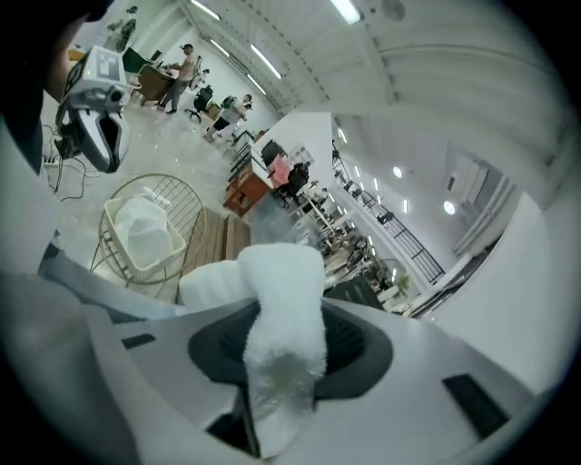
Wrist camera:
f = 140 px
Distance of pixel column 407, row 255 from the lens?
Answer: 4.48 meters
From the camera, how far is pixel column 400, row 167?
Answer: 4.92 meters
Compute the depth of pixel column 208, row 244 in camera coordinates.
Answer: 1.24 meters
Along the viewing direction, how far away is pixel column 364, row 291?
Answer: 0.96 meters
